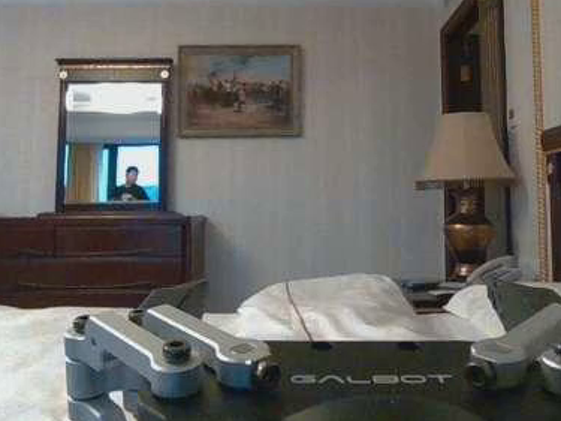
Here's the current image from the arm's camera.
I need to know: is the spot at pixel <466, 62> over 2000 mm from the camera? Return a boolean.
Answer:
true
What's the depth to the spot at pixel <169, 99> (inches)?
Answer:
approximately 149.3 in
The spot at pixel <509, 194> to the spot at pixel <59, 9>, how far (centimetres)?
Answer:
approximately 304.1 cm
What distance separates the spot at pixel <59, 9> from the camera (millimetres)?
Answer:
approximately 3820 mm
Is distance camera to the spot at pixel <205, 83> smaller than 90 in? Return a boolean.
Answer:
false
